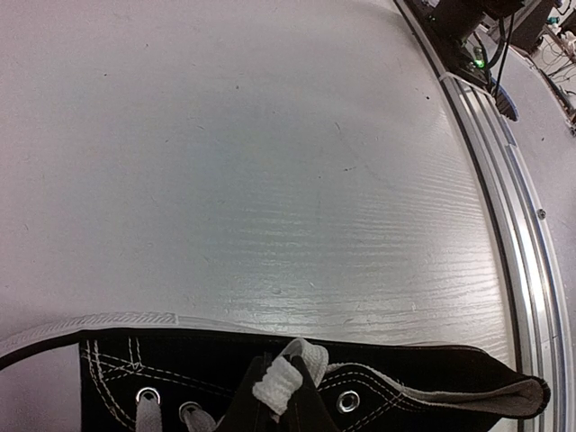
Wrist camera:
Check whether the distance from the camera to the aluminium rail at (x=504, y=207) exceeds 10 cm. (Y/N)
Y
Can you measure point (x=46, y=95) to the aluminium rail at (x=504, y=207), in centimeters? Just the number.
36.0
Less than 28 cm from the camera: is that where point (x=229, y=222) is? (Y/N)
Y
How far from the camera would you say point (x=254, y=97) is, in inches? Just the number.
7.6
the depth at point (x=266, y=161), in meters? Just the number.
0.174
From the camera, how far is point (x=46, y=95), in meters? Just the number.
0.146
